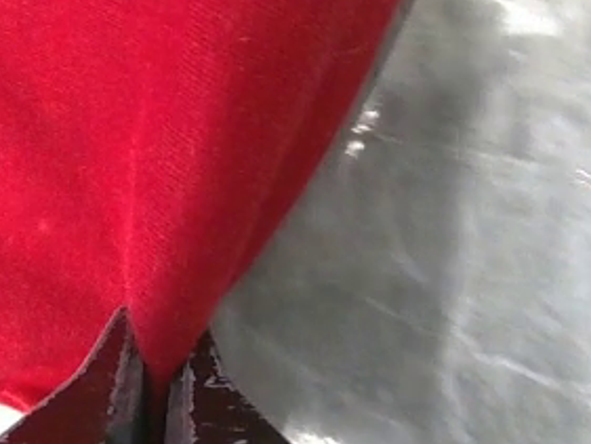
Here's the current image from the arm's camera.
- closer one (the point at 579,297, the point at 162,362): The point at 162,362
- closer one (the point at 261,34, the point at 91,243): The point at 261,34
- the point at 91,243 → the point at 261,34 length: 5.3 centimeters
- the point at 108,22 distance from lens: 14.2 centimeters
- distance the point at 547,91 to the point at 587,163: 1.3 centimeters
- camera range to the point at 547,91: 13.4 centimeters
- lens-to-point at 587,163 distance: 13.4 centimeters
